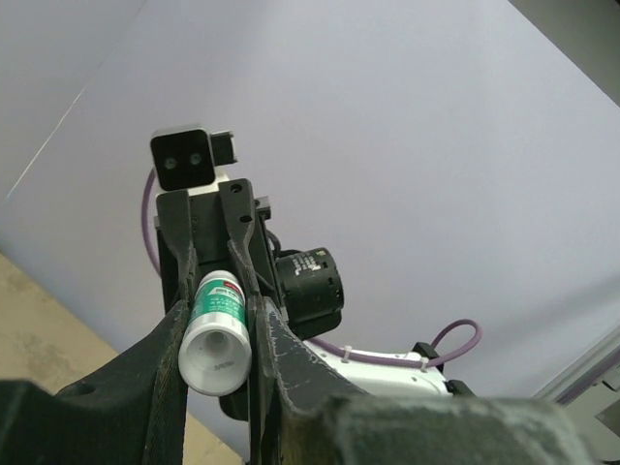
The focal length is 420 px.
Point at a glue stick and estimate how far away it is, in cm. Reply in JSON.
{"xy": [216, 349], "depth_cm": 11.0}
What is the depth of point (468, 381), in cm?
79.0
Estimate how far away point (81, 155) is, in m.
0.807
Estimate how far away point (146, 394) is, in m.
0.073
